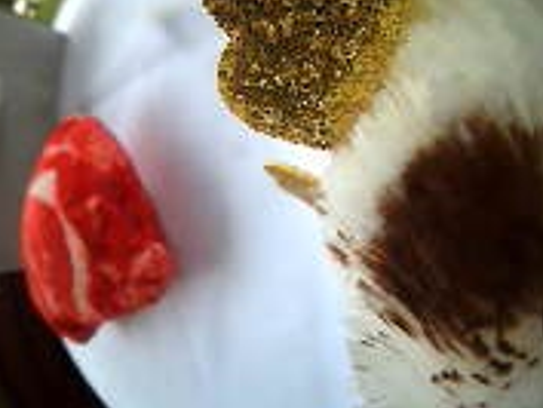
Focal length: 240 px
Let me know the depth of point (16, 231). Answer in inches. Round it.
roughly 6in
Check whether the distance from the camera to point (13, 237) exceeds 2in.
yes
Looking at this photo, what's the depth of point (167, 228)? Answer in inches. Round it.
roughly 4in
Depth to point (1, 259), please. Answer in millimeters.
roughly 133mm
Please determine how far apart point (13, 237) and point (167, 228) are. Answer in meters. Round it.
roughly 0.20m
